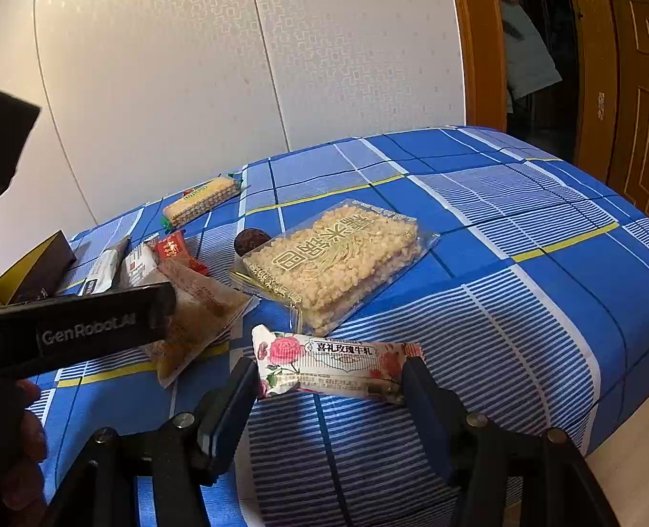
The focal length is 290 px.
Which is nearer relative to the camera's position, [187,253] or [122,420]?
[122,420]

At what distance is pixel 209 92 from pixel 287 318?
0.405 metres

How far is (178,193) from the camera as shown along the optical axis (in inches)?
15.69

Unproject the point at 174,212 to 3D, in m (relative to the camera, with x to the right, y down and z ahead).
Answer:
(-0.169, -0.060, 0.298)

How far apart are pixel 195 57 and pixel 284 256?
15.57 inches

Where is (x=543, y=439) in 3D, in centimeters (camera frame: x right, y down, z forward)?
(6.4, 5.0, 5.6)

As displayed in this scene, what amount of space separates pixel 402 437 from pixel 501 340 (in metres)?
0.072

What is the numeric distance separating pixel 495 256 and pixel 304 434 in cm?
16.6

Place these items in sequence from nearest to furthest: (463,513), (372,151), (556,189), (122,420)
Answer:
(463,513), (122,420), (556,189), (372,151)

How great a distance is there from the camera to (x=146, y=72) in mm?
323

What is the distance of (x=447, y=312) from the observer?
0.149 metres

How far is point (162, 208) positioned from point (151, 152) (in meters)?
0.125

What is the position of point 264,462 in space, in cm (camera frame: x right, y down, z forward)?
(-2.6, 8.3, 10.1)

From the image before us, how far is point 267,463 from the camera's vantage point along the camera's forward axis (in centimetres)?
10.0

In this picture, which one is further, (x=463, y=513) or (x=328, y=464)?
(x=328, y=464)

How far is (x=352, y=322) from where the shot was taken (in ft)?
0.508

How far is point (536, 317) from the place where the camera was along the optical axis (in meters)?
0.132

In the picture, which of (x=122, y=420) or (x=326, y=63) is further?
(x=326, y=63)

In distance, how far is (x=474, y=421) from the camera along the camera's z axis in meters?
0.069

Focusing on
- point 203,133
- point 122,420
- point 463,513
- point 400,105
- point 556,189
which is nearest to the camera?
point 463,513

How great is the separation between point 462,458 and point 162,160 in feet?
1.722

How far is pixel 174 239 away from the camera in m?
0.237

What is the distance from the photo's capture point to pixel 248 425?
0.377ft
